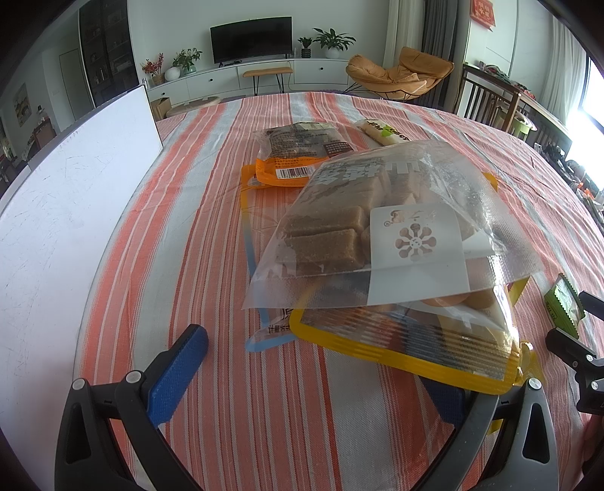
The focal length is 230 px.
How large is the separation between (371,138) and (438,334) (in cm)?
24.0

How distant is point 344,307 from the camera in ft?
0.253

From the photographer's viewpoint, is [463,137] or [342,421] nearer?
[342,421]

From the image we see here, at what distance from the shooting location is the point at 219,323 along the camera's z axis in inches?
4.49

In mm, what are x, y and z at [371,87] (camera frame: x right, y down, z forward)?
(475, -1232, 1288)

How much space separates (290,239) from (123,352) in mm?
121

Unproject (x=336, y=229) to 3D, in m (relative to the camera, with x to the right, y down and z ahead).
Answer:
(0.012, -0.012, 0.093)

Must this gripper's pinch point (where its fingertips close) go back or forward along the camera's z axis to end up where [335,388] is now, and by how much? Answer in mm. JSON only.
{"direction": "back", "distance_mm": 35}

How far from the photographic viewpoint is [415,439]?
0.252ft

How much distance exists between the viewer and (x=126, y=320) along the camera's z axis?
111mm

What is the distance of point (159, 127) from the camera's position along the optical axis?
0.304m

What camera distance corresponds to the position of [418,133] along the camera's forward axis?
26.7 centimetres

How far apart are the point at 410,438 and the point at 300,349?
0.240 feet

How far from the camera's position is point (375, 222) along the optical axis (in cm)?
8.7

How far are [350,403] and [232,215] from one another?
0.463 feet

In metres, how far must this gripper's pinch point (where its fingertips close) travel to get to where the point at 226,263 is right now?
0.058

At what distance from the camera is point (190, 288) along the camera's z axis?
0.126m

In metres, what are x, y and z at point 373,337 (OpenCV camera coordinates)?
(0.023, 0.026, 0.073)

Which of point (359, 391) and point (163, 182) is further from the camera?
point (163, 182)

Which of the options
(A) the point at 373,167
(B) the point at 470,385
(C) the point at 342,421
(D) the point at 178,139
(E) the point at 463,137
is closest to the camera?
(B) the point at 470,385

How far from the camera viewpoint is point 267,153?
195mm

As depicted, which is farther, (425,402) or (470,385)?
(425,402)

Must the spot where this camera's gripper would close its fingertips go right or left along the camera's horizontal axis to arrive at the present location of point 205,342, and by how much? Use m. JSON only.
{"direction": "left", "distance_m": 0.050}

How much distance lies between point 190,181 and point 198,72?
262.9 centimetres

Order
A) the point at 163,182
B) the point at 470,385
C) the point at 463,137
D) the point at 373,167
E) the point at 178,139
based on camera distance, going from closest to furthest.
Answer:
the point at 470,385 < the point at 373,167 < the point at 163,182 < the point at 178,139 < the point at 463,137

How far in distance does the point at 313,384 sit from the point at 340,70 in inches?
106.38

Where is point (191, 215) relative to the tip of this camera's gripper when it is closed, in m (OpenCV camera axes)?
(-0.087, -0.068, 0.032)
